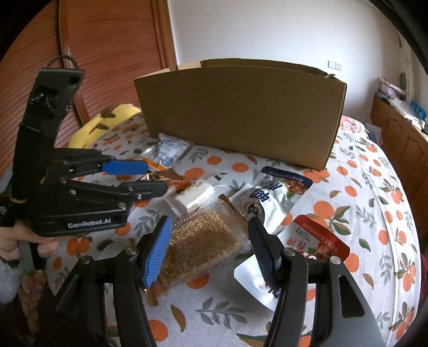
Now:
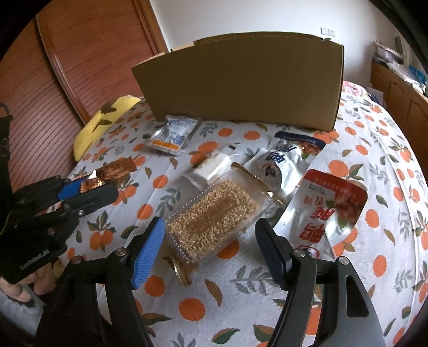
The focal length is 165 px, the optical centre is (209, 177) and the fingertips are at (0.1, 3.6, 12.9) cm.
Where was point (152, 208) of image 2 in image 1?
[131, 226]
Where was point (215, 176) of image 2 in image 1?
[195, 205]
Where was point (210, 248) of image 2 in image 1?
[182, 276]
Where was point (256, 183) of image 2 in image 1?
[239, 220]
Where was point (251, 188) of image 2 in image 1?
[233, 224]
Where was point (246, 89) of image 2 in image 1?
[241, 119]
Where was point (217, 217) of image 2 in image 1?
[194, 247]
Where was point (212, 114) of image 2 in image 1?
[205, 140]
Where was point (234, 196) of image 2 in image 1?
[215, 229]
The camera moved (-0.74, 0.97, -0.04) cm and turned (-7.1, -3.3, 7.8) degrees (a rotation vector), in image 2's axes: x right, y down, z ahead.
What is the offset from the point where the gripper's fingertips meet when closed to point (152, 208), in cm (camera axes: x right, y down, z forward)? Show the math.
Same point in image 1: (131, 226)
Lens distortion: too large to triangulate
Depth by eye ≈ 16.9 cm
Right of the camera ≈ -6.1 cm
Down from the camera ≈ 3.4 cm
Offset = (right, down, depth) - fingertips = (-6.1, 3.4, 16.9) - (0.1, 3.6, 12.9) = (-6.2, -0.2, 4.0) cm
Is that point where the fingertips would close? no
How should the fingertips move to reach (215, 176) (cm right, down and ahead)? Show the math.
Same point in image 1: (195, 205)
Lens distortion: small
Corrected for the turn = (195, 205) rotated by (7.1, 3.3, -7.8) degrees = (207, 185)
Disparity in y = 185 - 176 = 9 px, too small to triangulate
Depth by eye ≈ 16.3 cm
Right of the camera = (x - centre x) × depth / focal length = (215 - 209) × 16.3 / 165 = 0.6 cm
Down from the camera = (y - centre y) × depth / focal length = (176 - 177) × 16.3 / 165 = -0.1 cm
Offset = (right, down, depth) - fingertips = (0.6, -0.1, 16.3) - (0.1, 3.6, 12.9) = (0.5, -3.7, 3.4) cm
Is that point where the fingertips would close? no
